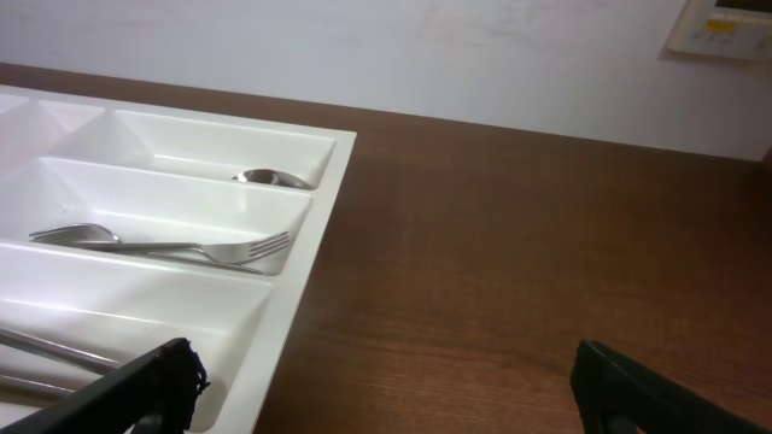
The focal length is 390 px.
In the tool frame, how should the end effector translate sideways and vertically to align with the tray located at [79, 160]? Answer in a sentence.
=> The alignment correction needed for the tray located at [79, 160] in the gripper frame is 26.6 cm to the left and 2.6 cm down.
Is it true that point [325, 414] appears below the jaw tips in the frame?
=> Yes.
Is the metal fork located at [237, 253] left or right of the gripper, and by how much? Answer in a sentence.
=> Lining my fingers up with the metal fork located at [237, 253] takes a sideways move of 12.3 cm to the left.
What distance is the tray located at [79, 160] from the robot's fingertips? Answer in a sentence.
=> Measured from the fingertips, the tray located at [79, 160] is 36.8 cm away.
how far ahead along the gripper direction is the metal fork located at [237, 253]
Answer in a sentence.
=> Looking down the gripper's axis, the fingertips are behind the metal fork located at [237, 253] by 21.0 cm.
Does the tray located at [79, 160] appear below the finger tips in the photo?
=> No.
